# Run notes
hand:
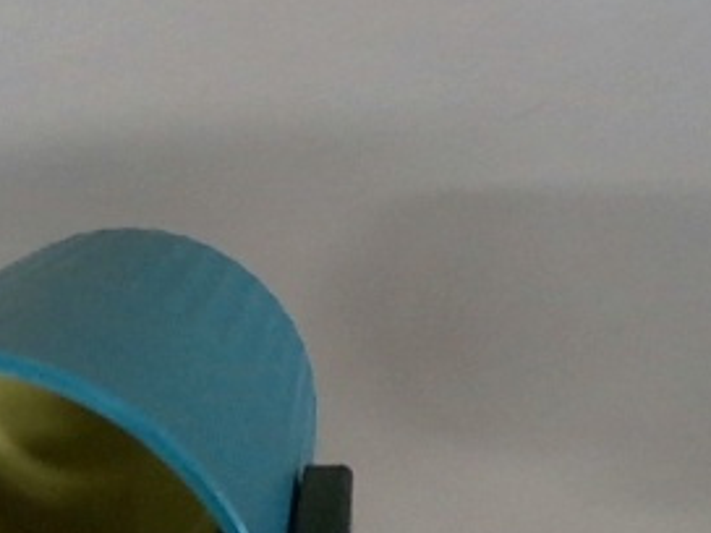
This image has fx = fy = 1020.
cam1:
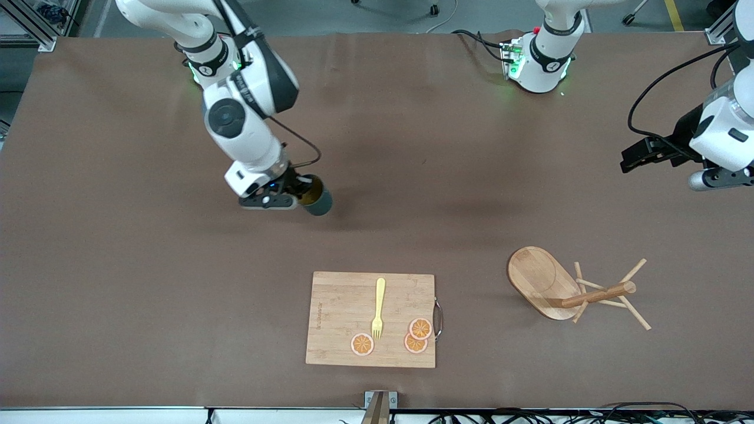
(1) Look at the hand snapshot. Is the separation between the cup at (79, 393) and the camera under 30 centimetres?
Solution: yes
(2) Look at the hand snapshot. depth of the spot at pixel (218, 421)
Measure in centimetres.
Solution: 14.1 centimetres
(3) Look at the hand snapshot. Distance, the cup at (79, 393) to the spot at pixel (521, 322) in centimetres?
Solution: 18.7 centimetres
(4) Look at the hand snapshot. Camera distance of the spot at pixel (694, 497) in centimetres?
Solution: 30.2 centimetres
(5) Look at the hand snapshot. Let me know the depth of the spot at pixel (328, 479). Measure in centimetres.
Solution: 15.8 centimetres
